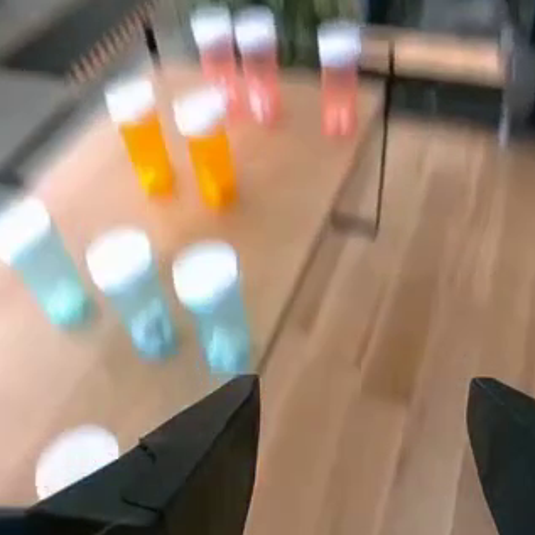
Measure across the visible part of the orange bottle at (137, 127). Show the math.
Real size ≈ 6.6 cm
Endpoints: (126, 82), (154, 195)
Size in the image = sqrt((154 - 126)^2 + (195 - 82)^2) = 116 px
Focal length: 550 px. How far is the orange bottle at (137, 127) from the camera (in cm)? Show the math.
Depth = focal length * real size / size in the image = 550 * 6.6 / 116 = 31.3 cm
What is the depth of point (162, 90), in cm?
42.5
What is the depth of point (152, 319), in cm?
25.6
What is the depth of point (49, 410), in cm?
25.2
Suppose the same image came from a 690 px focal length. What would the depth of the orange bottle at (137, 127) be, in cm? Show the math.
Depth = focal length * real size / size in the image = 690 * 6.6 / 116 = 39.3 cm
